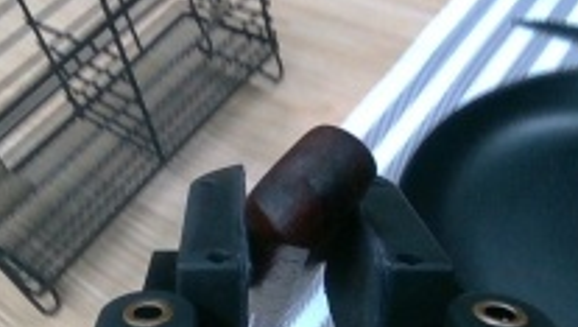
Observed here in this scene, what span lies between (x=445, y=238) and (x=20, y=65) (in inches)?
13.40

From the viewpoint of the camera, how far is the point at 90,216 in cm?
34.3

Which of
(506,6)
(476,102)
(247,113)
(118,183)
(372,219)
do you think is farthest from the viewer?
(506,6)

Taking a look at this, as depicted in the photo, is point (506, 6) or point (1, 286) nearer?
point (1, 286)

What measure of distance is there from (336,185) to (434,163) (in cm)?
22.9

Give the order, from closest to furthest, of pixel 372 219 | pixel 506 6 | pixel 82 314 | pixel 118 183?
pixel 372 219, pixel 82 314, pixel 118 183, pixel 506 6

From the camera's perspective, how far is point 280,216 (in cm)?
8.7

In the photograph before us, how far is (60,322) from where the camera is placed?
0.300 meters

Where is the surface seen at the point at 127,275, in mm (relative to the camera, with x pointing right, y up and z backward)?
(-86, -59, -313)

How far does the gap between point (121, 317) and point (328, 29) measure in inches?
14.93

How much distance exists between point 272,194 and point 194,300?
0.071 feet

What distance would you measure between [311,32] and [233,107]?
85mm

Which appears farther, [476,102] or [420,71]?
[420,71]

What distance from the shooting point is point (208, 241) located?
0.259ft

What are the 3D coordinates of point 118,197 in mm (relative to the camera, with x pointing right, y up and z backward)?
(-101, -20, -351)

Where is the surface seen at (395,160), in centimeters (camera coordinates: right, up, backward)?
(5.7, 0.1, -34.2)

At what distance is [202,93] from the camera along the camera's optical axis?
15.74 inches

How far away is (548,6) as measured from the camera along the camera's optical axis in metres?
0.411

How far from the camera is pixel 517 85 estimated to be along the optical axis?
329 millimetres

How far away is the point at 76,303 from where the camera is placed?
1.003ft

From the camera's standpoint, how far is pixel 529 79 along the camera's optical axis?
0.330 m

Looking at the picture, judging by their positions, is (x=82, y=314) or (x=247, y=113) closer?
(x=82, y=314)

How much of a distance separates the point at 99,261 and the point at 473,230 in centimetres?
19.3
